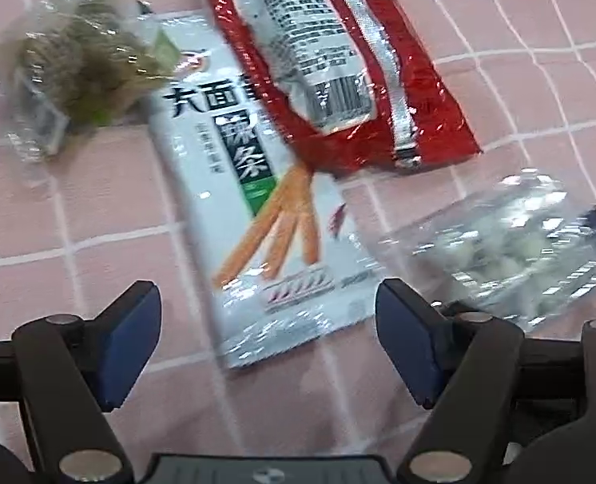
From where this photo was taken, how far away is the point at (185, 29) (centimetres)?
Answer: 22.8 centimetres
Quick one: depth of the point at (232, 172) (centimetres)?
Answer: 21.0 centimetres
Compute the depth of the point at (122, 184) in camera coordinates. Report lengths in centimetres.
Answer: 20.6 centimetres
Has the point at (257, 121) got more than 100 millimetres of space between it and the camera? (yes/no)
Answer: yes
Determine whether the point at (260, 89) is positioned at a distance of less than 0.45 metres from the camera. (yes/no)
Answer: yes
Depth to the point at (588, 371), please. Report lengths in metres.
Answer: 0.082 metres
